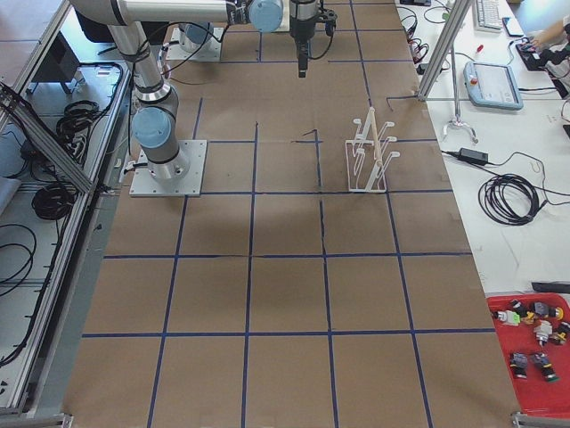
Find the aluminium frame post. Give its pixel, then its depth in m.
(456, 17), 1.101 m
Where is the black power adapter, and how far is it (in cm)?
(466, 153), 132.9 cm
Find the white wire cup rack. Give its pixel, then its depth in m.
(369, 158), 1.237 m
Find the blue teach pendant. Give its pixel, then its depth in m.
(489, 84), 1.515 m
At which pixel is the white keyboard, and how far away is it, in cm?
(486, 18), 176.1 cm
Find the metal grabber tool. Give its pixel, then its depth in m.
(458, 121), 1.432 m
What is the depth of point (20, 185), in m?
1.964
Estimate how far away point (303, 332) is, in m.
0.948
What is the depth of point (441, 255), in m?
1.054
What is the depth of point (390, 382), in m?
0.880
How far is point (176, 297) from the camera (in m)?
1.001
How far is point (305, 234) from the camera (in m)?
1.095
